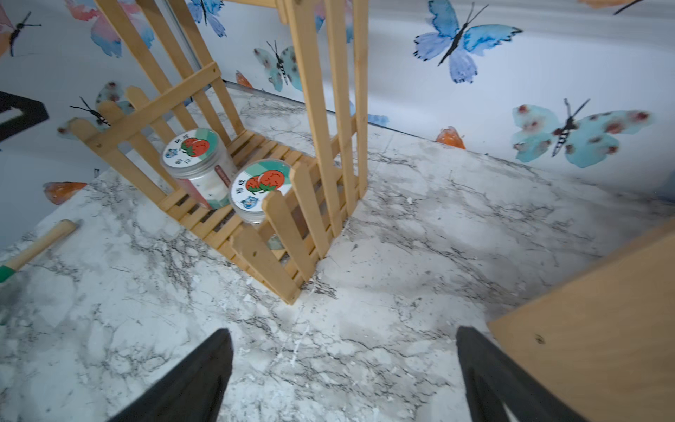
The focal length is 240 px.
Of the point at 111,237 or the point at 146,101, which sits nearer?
the point at 146,101

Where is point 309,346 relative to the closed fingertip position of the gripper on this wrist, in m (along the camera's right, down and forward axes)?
(-0.036, 0.103, 0.188)

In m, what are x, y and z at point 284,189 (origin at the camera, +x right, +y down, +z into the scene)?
(-0.064, -0.022, 0.277)

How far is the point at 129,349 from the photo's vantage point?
30.1cm

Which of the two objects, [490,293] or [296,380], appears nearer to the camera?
[296,380]

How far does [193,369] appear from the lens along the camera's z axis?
74 mm

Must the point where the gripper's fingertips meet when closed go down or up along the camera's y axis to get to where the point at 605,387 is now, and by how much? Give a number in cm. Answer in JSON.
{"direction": "down", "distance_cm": 6.9}

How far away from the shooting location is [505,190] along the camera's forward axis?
0.380 meters

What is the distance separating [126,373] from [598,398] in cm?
47.0

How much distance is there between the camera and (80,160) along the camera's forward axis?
501 millimetres

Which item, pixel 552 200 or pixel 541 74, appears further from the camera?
pixel 552 200

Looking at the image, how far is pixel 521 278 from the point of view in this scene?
12.08 inches

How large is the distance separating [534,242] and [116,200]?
0.700 m

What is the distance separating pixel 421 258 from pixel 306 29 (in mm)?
283

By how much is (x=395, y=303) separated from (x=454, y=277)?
0.286ft

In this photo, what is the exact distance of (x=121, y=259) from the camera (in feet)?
1.221

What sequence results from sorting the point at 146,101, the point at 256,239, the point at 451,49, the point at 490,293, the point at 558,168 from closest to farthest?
1. the point at 256,239
2. the point at 490,293
3. the point at 146,101
4. the point at 451,49
5. the point at 558,168

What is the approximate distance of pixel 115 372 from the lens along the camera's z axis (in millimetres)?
288

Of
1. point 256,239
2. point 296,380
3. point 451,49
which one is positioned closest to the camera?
point 256,239

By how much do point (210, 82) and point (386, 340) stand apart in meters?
0.439

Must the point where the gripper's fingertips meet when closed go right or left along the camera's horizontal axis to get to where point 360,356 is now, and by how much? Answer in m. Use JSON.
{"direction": "right", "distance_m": 0.024}

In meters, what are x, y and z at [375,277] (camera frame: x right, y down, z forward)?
(0.050, 0.086, 0.321)

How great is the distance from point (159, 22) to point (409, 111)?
0.396m

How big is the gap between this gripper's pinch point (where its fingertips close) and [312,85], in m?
0.165

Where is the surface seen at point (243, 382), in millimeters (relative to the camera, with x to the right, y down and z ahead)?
(-110, 185, 271)

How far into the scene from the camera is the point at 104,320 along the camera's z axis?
0.322 metres

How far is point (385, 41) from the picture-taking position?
395 mm
